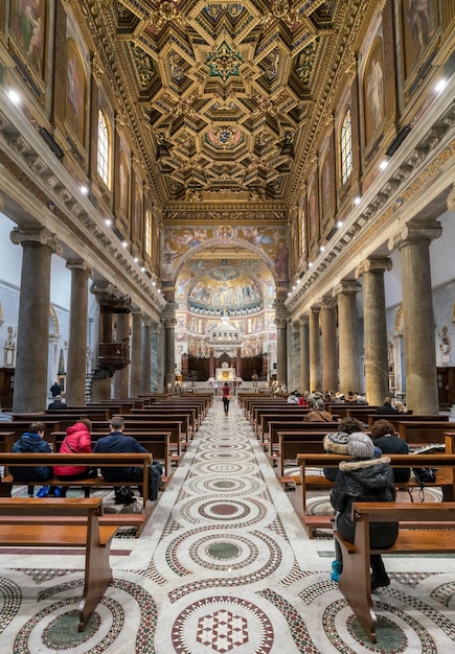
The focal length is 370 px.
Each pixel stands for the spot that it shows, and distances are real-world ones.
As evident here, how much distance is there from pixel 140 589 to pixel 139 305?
15.2m

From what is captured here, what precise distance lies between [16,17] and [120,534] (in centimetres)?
893

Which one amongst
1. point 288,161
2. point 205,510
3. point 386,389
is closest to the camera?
point 205,510

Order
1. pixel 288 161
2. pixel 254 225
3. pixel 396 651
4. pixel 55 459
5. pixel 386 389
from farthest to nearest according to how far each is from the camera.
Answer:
pixel 254 225 > pixel 288 161 > pixel 386 389 > pixel 55 459 > pixel 396 651

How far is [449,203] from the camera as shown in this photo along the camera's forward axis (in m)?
6.18

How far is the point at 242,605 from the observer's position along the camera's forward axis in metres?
2.52

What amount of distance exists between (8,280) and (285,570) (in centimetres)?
1533

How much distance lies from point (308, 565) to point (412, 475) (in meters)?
2.73

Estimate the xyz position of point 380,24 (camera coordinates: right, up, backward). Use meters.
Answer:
(3.78, 7.50, -9.17)

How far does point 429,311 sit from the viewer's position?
25.5 feet

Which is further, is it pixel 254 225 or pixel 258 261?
pixel 258 261

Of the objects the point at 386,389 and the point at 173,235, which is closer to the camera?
the point at 386,389

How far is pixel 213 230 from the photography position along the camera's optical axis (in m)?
23.0

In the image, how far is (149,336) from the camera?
798 inches

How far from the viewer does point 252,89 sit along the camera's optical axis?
1455 cm

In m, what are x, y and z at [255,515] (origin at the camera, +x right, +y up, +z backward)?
(0.31, -2.08, -4.08)

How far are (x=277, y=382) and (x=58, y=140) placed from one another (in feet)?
58.3

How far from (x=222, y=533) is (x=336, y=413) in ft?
17.8

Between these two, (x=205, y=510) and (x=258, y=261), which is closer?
(x=205, y=510)

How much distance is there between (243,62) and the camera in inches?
522

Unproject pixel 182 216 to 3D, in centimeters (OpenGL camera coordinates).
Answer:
(-282, 692, -2322)

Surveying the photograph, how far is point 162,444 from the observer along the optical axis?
5.26 metres

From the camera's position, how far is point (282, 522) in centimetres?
387
